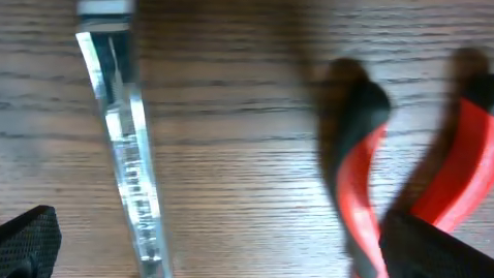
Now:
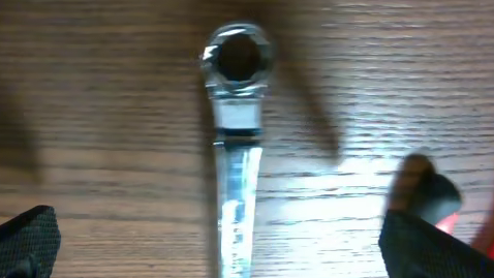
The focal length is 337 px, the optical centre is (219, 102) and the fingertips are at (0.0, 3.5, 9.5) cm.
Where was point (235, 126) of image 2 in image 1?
[102, 11]
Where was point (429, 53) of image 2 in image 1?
out of view
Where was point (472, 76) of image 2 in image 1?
out of view
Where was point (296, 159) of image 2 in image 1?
[203, 64]
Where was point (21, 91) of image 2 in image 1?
out of view
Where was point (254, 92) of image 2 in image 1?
out of view
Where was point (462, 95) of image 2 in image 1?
out of view
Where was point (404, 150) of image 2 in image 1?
[331, 53]
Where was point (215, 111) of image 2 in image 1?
out of view
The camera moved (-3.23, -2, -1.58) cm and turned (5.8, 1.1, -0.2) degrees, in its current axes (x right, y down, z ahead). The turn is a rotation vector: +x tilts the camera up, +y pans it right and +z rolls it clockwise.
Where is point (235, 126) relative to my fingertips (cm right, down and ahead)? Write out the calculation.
Match in image 1: (102, 11)
Lens distortion: small
Without the rotation = (102, 11) rotated by (-5.8, -1.1, 0.2) degrees = (98, 46)
Shift in x = 98 - 235 = -137 px
Pixels from centre = 98 - 219 = -121 px
Depth = (focal length * move right - pixels from centre * move ahead) / shift = (337 * (-3.23) - (-121) * (-1.58)) / (-137) = (-1088.51 - 191.18) / (-137) = -1279.69 / (-137) = 9.3 cm
Right of the camera = (x - centre x) * depth / focal length = (235 - 219) * 9.3 / 337 = 0.4 cm
Down from the camera = (y - centre y) * depth / focal length = (126 - 102) * 9.3 / 337 = 0.7 cm
Offset = (right, down, depth) - fingertips = (0.4, 0.7, 9.3) - (0.0, 3.5, 9.5) = (0.4, -2.8, -0.2) cm
Is that point where the fingertips would close? no
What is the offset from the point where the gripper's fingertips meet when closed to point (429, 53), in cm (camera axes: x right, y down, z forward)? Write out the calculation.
Match in image 1: out of view, so can't triangulate
Estimated depth: about 9.8 cm
Right of the camera = (x - centre x) * depth / focal length = (429 - 219) * 9.8 / 337 = 6.1 cm
Down from the camera = (y - centre y) * depth / focal length = (53 - 102) * 9.8 / 337 = -1.4 cm
Offset = (right, down, depth) - fingertips = (6.1, -1.4, 9.8) - (0.0, 3.5, 9.5) = (6.1, -4.9, 0.3) cm
Is that point where the fingertips would close? no
